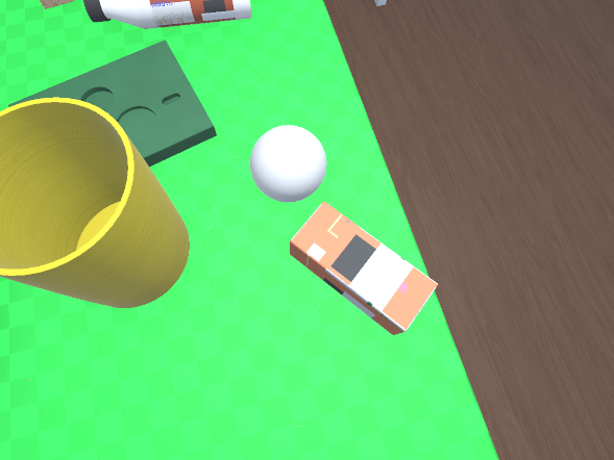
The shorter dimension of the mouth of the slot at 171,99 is 8 millimetres.
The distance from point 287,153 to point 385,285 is 108 millimetres.
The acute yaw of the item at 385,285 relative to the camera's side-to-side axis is 38°.
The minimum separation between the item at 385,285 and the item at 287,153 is 12 millimetres.
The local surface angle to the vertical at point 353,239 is 90°.
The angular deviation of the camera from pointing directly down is 18°.
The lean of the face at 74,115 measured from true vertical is 0°.
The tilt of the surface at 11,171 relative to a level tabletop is 89°.
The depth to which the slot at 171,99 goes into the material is 4 millimetres.
